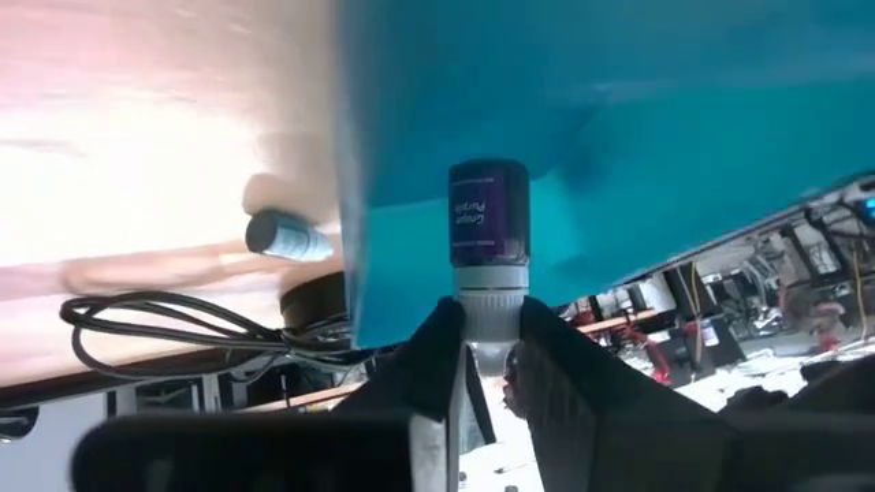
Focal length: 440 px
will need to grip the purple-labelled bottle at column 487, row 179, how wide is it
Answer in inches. 0.6in
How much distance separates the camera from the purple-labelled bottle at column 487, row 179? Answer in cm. 9.9cm
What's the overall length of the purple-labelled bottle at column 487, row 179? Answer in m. 0.048m
